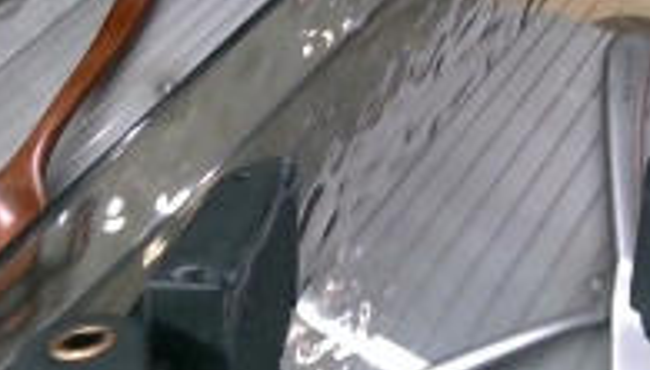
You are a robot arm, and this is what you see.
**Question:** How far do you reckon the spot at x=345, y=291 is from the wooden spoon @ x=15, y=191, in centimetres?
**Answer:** 11.3

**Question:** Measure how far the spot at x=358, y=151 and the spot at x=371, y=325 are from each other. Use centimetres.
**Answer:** 5.2

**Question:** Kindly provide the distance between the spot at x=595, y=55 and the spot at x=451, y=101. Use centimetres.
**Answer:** 6.2

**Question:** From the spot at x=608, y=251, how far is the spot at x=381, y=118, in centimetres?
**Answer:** 8.1

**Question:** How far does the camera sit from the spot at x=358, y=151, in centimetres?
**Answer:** 21.6

